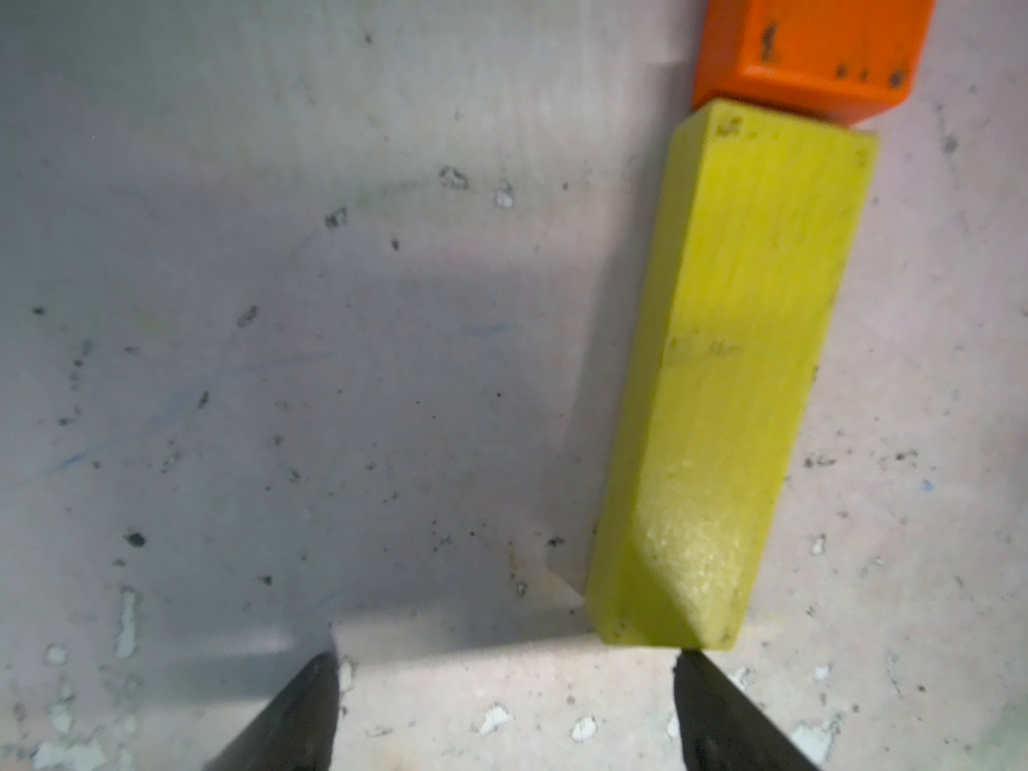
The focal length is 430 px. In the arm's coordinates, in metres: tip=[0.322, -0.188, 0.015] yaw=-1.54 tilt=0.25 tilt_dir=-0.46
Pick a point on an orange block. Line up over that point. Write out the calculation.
Orange block: at (811, 54)
Going straight down, the gripper lands at: (506, 644)
Offset right in the image ≈ 0.043 m
Offset up in the image ≈ 0.104 m
Image right, in the arm's axes = (cos(yaw), sin(yaw)) = (cos(-1.54), sin(-1.54)) = (0.031, -1.000)
Image up, in the arm's axes = (-sin(yaw), cos(yaw)) = (1.000, 0.031)
Move = offset right × image right + offset up × image up = 0.043 × (0.031, -1.000) + 0.104 × (1.000, 0.031) = (0.105, -0.040) m
Goal = tip + move = (0.322, -0.188) + (0.105, -0.040) = (0.427, -0.228) m
Distance to move = √(0.105² + (-0.040)²) = 0.112 m
Lined up to begin with (within 0.02 m)? 0.112 ≥ 0.02, so no
